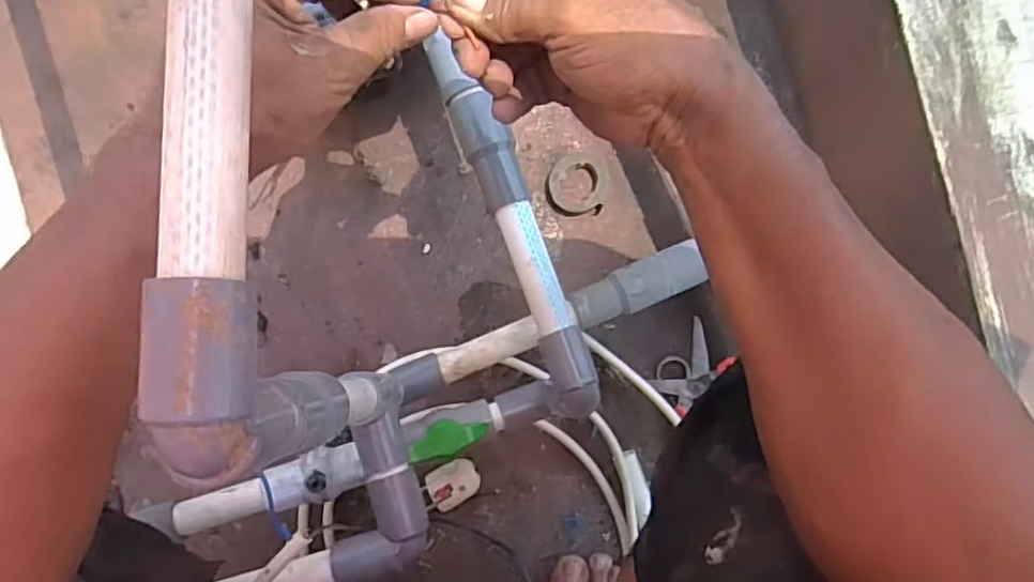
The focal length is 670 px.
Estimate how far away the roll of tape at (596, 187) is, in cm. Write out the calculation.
Endpoints: (576, 153), (576, 216)
True size: about 6.0 cm
Apparent size = 216 - 153 = 63 px
Depth = focal length * true size / apparent size = 670 * 6.0 / 63 = 63.8 cm
